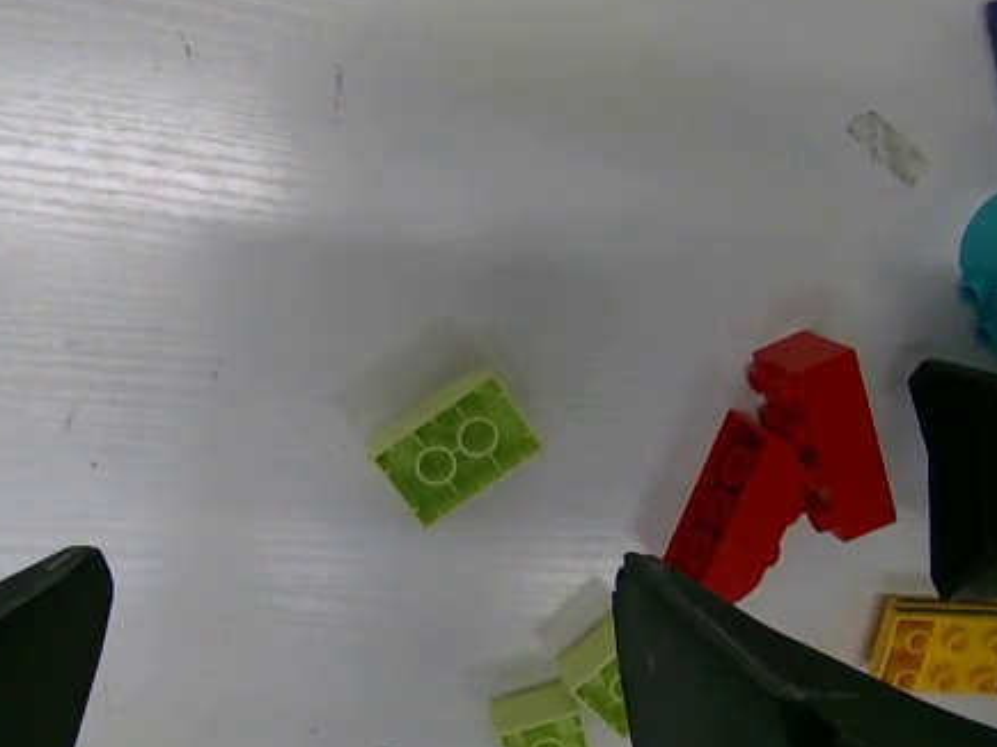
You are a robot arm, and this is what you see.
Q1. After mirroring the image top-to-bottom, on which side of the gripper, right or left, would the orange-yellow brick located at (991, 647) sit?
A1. right

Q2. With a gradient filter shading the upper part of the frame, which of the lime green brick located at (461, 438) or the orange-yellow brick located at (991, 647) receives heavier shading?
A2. the lime green brick

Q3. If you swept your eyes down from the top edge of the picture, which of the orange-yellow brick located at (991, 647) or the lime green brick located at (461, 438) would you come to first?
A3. the lime green brick

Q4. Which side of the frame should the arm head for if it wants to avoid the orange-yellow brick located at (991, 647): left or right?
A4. left

